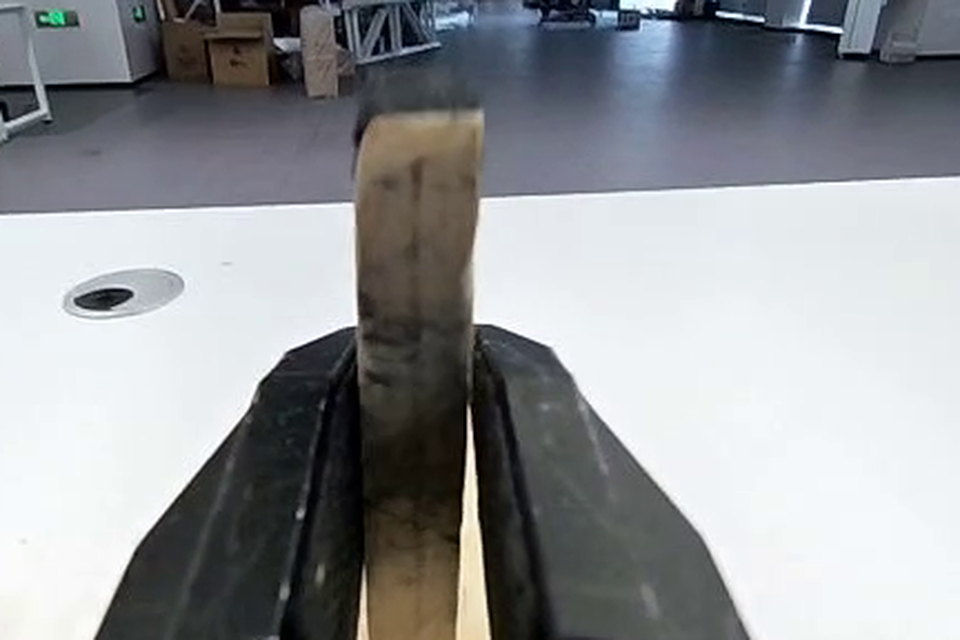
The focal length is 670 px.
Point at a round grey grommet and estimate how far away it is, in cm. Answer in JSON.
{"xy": [127, 294], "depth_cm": 35.8}
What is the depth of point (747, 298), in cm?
34.0
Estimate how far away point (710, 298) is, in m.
0.34
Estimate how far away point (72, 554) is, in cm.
20.3
